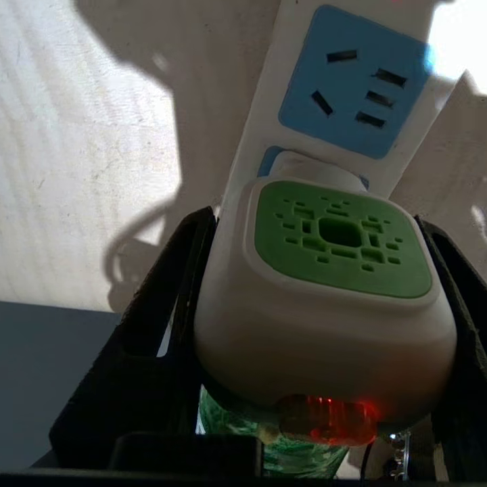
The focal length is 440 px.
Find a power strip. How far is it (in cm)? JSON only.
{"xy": [352, 92], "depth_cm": 12.1}
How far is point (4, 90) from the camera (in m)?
0.169
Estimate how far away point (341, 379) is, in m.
0.074
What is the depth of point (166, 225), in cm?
20.3
